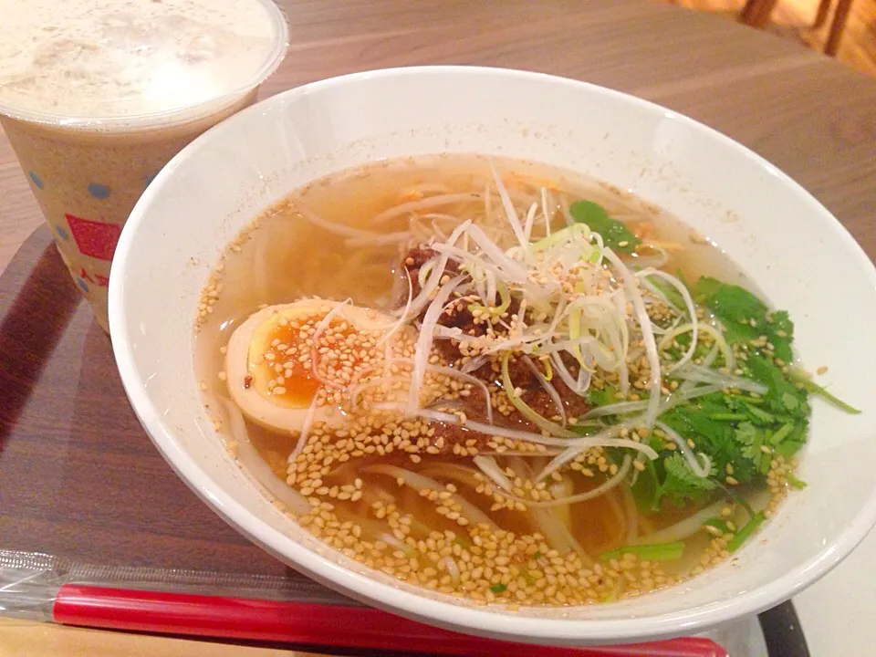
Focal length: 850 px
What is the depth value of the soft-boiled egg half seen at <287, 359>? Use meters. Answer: 0.224 meters.
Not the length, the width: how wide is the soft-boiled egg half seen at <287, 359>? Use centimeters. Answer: About 4.1 centimeters across.
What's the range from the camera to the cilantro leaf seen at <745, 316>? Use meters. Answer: 0.246 meters from the camera.
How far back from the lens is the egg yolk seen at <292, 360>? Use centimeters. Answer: I'd say 22.4 centimeters.
